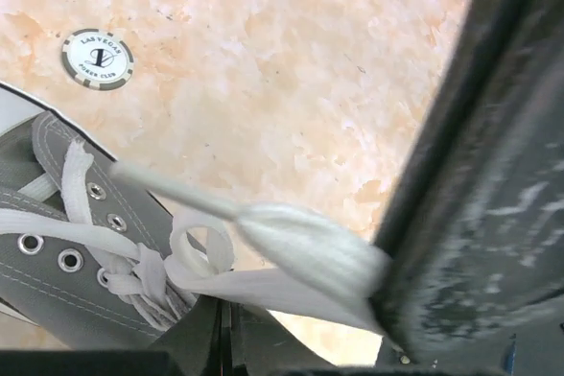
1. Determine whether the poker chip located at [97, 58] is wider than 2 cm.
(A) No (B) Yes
B
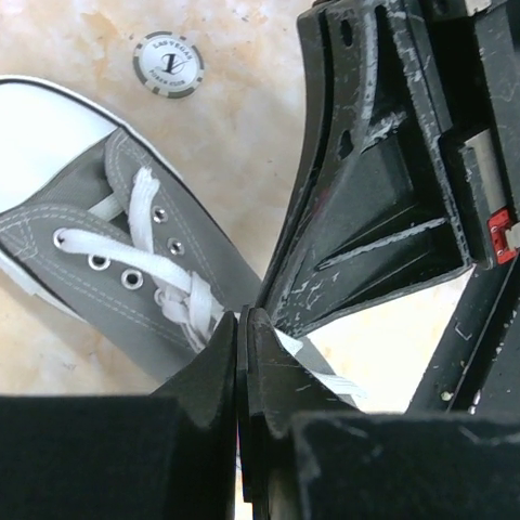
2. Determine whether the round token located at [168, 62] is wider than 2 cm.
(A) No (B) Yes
B
